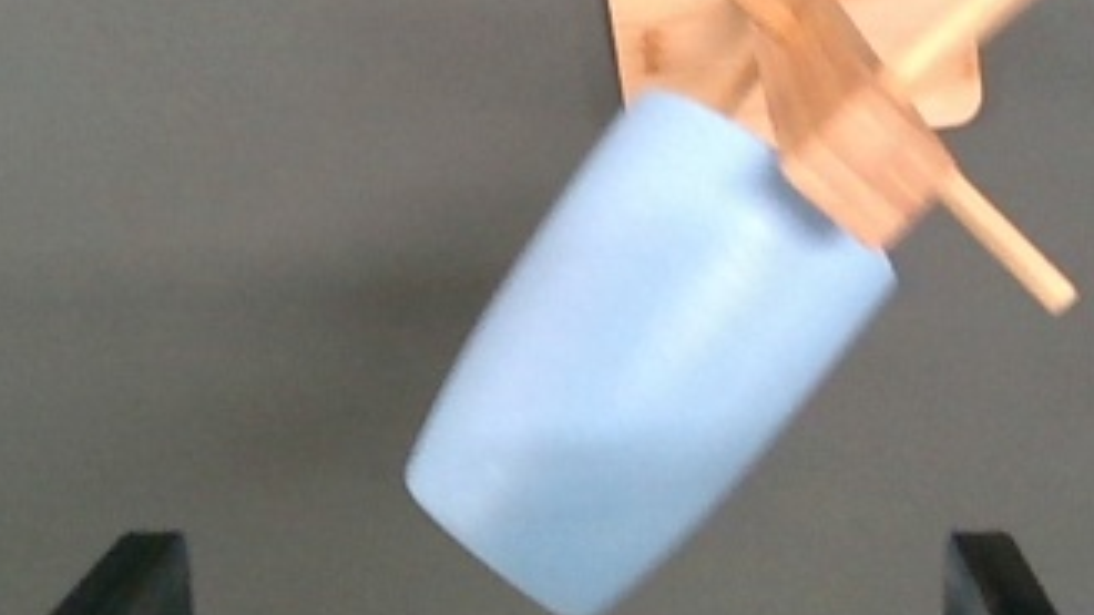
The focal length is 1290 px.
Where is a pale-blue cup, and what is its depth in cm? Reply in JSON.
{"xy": [680, 300], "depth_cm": 27.1}
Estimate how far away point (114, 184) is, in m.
0.62
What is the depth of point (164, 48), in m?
0.60
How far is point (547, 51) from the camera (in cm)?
59.5
